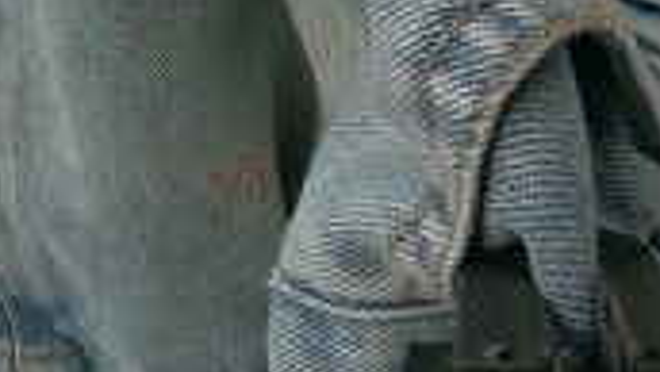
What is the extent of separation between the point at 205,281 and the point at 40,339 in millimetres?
59

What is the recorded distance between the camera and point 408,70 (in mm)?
93

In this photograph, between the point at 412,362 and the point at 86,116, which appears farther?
the point at 86,116

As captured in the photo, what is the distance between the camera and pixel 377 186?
0.323 ft

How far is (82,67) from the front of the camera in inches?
6.91

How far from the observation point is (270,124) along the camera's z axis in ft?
0.615

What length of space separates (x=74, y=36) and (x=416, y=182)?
0.101 meters

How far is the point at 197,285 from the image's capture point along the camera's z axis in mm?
199

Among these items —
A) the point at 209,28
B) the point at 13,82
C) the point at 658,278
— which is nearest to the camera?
the point at 658,278

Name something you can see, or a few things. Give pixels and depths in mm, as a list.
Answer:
- denim (113, 101): 177 mm

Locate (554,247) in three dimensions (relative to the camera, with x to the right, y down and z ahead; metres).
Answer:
(0.025, 0.007, 0.090)

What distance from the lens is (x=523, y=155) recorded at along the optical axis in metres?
0.091

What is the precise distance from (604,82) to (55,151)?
12.6 centimetres

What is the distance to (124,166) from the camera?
184 millimetres

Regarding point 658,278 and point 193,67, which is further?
point 193,67

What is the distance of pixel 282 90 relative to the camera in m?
0.188

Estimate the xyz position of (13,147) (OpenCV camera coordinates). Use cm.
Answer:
(-6.9, -0.8, 20.0)

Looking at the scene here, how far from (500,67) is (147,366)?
0.147m
